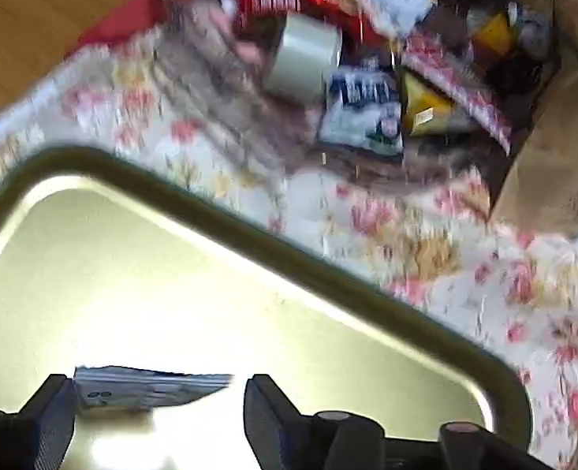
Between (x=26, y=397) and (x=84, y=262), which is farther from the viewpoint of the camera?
(x=84, y=262)

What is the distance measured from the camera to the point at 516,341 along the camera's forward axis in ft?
1.07

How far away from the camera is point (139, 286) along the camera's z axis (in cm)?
27.7

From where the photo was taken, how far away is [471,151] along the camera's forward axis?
13.18 inches

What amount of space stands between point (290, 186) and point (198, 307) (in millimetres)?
80

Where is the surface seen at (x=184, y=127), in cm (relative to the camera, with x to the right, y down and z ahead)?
(-5.5, -5.8, 31.0)

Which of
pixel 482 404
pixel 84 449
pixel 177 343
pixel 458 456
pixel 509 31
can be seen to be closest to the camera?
pixel 458 456

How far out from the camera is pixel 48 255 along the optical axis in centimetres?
26.8

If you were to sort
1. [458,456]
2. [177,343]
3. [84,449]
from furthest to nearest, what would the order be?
[177,343], [84,449], [458,456]

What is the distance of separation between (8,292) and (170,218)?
0.292ft

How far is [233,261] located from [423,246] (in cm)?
10.3

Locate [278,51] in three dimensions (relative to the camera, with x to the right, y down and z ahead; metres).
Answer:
(-0.003, -0.095, 0.298)

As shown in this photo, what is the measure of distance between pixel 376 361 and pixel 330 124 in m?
0.13

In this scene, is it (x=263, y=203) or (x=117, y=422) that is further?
(x=263, y=203)

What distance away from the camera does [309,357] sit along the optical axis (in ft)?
0.94

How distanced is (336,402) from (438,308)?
0.263 ft

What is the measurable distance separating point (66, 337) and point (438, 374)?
0.632 feet

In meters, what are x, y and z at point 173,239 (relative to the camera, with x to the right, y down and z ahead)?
(-0.057, 0.002, 0.290)

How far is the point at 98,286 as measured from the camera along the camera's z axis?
0.27 metres

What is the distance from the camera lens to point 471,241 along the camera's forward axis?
0.32 metres

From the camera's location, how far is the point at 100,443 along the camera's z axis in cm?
24.4

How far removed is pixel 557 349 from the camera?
329mm

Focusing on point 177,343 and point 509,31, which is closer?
point 177,343
